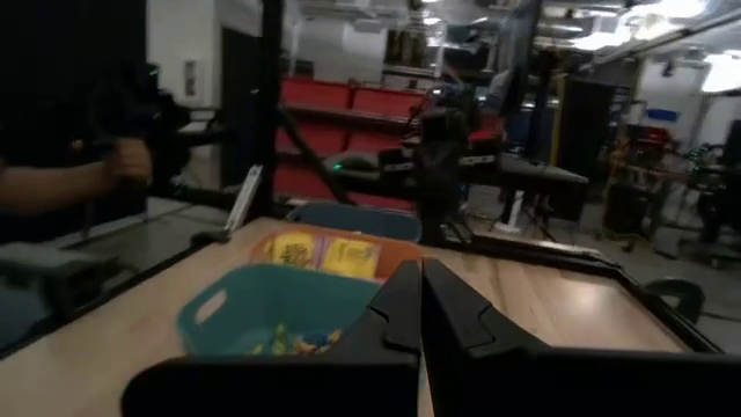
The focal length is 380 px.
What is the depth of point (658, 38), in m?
4.459
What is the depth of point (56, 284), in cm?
37.3
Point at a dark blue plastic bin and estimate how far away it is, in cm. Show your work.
Position in the image: (382, 224)
Endpoints: (295, 208), (420, 230)
Size in the image = √((420 − 295)² + (230 − 208)²) = 127 px
True size ≈ 21.2 cm
Distance = focal length × true size ÷ size in the image = 380 × 21.2 ÷ 127 = 63.4 cm
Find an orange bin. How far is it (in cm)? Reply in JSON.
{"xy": [400, 250], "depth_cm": 51.6}
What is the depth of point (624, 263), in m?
3.469
